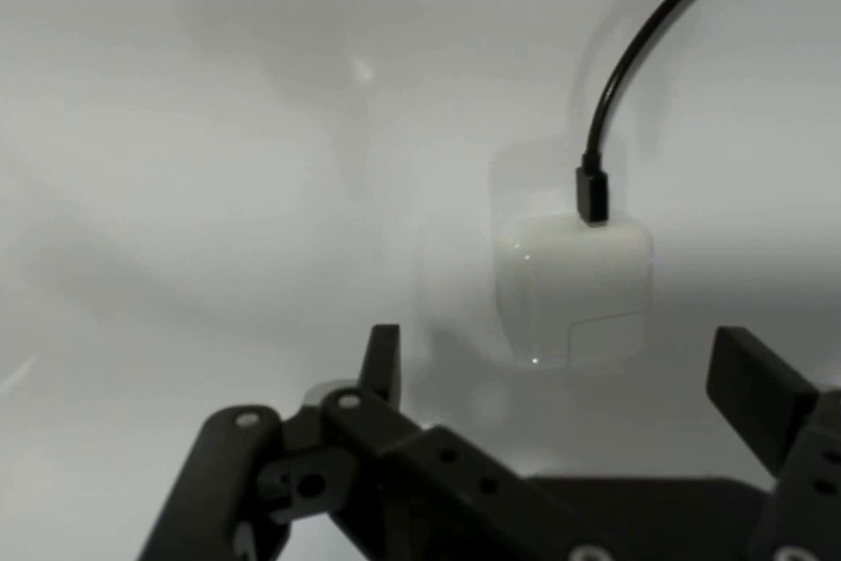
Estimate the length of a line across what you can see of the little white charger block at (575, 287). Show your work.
Real size ≈ 4.9 cm
Opposite edges: (570, 212), (581, 361)
Size in the image = √((581 - 570)² + (361 - 212)²) = 149 px
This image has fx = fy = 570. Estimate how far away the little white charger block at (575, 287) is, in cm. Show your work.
Depth = focal length × real size / size in the image = 570 × 4.9 / 149 = 18.7 cm
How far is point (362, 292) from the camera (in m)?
0.199
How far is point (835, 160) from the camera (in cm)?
20.1
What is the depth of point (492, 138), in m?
0.183
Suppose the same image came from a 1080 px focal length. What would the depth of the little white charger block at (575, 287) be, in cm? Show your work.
Depth = focal length × real size / size in the image = 1080 × 4.9 / 149 = 35.5 cm
